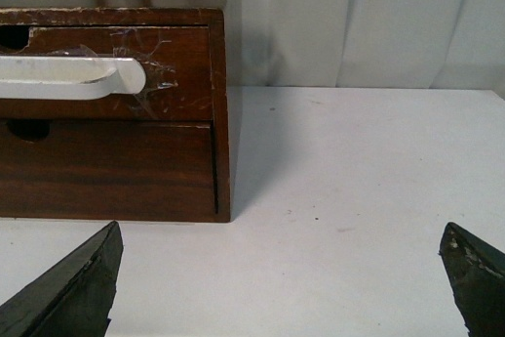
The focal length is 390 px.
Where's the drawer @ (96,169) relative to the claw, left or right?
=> left
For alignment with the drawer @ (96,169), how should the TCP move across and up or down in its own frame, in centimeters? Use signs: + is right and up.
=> -14.5, -13.2
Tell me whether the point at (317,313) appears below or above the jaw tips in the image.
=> below
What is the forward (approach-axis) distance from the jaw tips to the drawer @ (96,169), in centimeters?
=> 22.6
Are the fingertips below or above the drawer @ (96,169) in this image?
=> below
